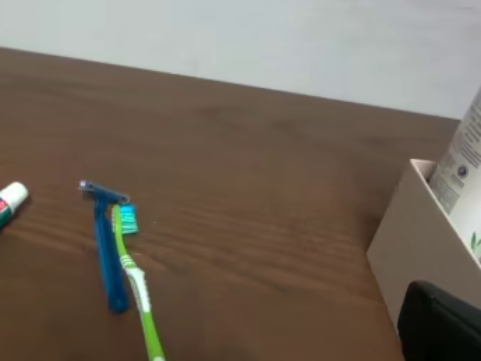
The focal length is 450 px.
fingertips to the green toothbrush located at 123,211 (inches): 10.5
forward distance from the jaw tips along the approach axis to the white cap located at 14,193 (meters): 0.224
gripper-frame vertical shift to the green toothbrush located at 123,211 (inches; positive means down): 5.2
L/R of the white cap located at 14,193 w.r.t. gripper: left
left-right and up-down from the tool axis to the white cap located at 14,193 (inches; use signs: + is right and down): -4.8, 4.4
